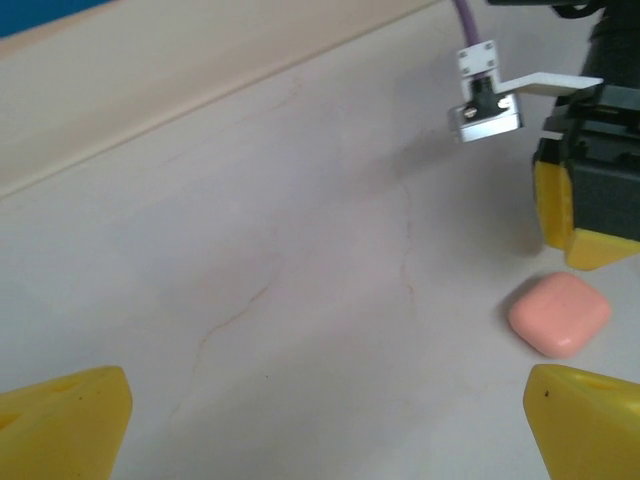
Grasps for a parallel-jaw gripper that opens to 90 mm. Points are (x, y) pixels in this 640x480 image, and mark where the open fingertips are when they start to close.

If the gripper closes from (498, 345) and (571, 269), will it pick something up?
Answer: Yes

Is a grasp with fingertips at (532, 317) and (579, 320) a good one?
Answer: No

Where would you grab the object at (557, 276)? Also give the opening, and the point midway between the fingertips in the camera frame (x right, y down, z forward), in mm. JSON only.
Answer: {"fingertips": [[513, 285], [604, 356]], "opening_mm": 68, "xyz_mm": [158, 53, 262]}

